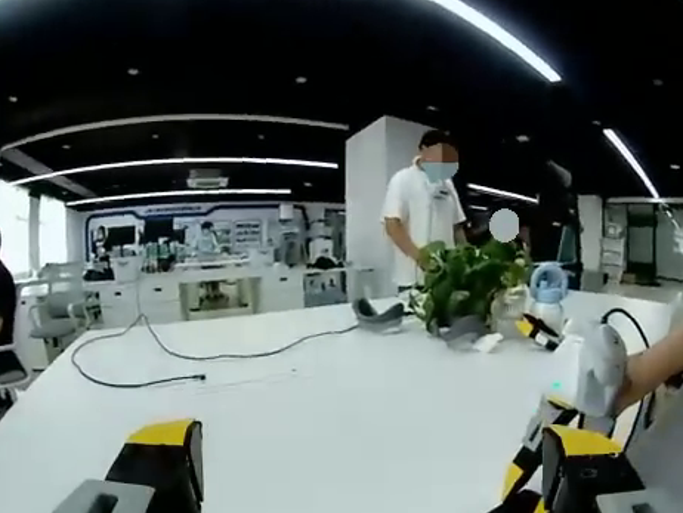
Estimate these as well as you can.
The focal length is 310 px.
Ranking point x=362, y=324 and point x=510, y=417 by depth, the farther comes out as point x=362, y=324.
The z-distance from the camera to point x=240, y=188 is 534.8 cm.
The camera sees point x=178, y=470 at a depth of 6.6 cm.
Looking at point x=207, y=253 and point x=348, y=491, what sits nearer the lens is point x=348, y=491.
